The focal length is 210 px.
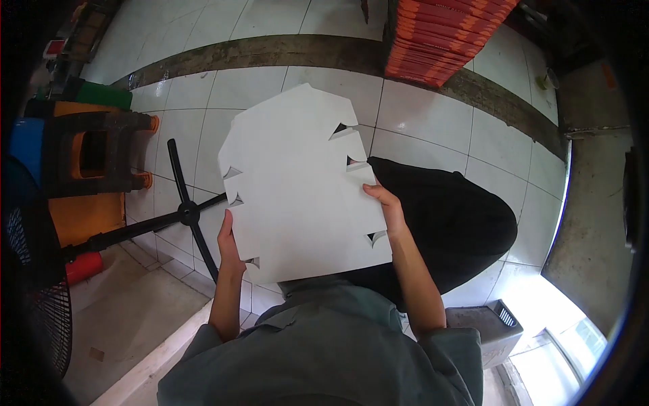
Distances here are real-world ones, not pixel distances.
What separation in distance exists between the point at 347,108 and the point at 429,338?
40.9cm

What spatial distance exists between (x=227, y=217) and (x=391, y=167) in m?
0.39

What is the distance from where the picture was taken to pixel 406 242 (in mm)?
334

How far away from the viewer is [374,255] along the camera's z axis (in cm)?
34.0

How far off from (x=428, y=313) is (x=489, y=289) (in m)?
0.50

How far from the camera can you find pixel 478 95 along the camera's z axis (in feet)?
1.49

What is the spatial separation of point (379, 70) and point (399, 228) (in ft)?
1.53

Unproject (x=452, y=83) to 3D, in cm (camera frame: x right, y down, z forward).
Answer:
(39.7, -35.9, 47.2)

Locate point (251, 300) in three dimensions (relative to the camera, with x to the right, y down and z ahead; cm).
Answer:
(-27.9, 38.5, 69.5)

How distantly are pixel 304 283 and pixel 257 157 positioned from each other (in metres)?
0.29

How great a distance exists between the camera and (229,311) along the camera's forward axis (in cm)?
34.7

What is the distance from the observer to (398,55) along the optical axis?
0.36 metres

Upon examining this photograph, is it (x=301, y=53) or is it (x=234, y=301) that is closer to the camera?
(x=234, y=301)

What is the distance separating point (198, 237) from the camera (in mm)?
659

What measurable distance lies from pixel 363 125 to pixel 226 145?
0.36 m

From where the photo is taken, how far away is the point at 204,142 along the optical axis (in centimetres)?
62.1

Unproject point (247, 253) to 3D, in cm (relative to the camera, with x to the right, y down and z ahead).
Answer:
(-15.5, 10.7, 38.8)

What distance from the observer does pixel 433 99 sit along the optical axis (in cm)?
49.3

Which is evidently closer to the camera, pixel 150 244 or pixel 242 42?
pixel 242 42

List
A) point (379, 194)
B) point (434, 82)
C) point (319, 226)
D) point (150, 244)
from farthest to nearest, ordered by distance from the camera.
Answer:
point (150, 244)
point (434, 82)
point (319, 226)
point (379, 194)

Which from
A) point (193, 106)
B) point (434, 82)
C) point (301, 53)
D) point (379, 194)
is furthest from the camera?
point (193, 106)

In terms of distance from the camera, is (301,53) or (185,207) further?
(185,207)

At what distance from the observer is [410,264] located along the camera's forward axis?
0.33 meters
